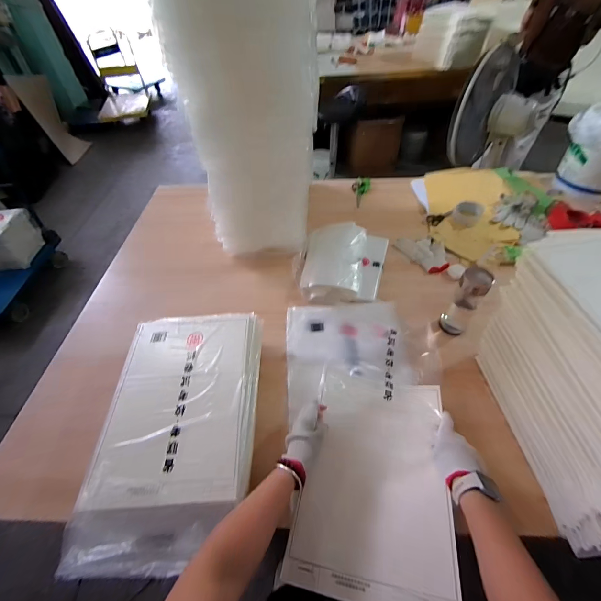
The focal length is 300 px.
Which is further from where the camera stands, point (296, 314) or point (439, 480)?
point (296, 314)

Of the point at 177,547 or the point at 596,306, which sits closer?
the point at 177,547

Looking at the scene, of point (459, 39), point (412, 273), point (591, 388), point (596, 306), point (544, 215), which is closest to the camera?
point (591, 388)

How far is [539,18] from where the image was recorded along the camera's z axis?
162.5cm

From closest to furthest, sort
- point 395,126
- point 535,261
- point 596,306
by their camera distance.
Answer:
point 535,261 < point 596,306 < point 395,126

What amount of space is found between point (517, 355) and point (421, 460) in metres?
0.271

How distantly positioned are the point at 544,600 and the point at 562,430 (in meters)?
0.238

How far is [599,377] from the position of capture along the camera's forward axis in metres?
0.389

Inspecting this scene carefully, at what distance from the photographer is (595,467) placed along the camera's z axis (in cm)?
41.8

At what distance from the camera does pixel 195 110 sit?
0.657m

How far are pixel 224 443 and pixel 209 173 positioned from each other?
664 millimetres

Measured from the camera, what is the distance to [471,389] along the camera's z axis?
0.727 m

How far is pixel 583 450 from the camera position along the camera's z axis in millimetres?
442

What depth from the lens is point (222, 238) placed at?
0.988 metres

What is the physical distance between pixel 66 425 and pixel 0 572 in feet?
3.062

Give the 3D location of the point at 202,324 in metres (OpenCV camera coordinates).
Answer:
(-0.238, 0.059, 0.740)

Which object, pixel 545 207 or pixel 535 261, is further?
pixel 545 207

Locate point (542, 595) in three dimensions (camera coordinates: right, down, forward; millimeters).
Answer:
(274, 334, 345)

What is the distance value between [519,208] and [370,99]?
1.708 meters

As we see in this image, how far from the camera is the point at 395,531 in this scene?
1.643 feet

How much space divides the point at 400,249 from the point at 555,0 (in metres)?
1.746

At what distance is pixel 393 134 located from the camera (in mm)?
2473

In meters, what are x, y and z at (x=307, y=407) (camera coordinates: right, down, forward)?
(0.015, 0.211, 0.599)
